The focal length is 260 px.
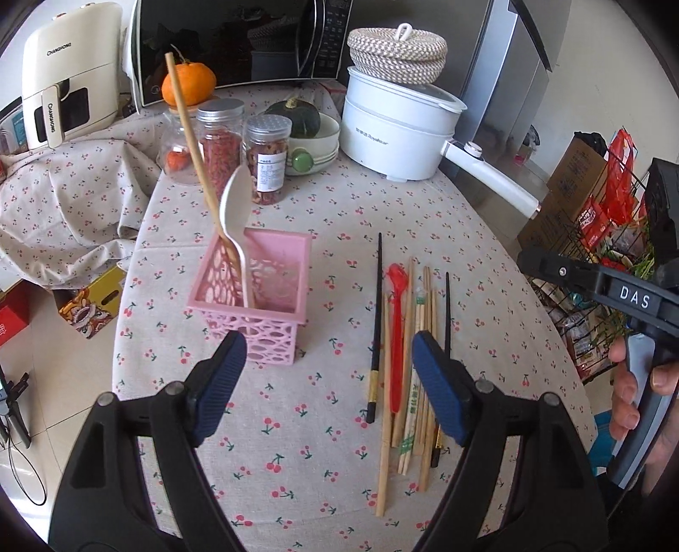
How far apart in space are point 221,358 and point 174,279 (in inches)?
8.54

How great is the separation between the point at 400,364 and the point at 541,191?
2.566 metres

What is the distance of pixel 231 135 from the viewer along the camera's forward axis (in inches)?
10.60

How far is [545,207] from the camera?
2.683 feet

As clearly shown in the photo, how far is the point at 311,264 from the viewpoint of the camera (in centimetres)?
30.9

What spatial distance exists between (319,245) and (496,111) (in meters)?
0.594

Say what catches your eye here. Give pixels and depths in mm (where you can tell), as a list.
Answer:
- wire rack (594, 254)
- white spoon (234, 207): 169 mm
- red spoon (397, 322): 271 mm
- microwave (238, 38)
- orange (188, 83): 252 mm
- pink lattice basket (271, 331): 172 mm

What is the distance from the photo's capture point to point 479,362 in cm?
25.4

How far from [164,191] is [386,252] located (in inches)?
14.00

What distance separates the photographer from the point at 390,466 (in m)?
0.176

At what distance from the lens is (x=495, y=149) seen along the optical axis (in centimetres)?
67.6

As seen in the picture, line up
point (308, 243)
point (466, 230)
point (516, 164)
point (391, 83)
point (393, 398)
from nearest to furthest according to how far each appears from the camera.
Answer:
point (308, 243), point (393, 398), point (391, 83), point (466, 230), point (516, 164)

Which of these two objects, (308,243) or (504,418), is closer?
(504,418)

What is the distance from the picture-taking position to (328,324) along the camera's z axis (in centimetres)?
26.3

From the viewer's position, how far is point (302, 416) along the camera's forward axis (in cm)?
20.0

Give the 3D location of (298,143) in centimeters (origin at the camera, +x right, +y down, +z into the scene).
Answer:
(-4.4, -18.2, 35.3)

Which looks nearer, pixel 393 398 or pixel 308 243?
pixel 308 243

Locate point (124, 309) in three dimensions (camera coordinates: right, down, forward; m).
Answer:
(-0.225, 0.047, 0.221)
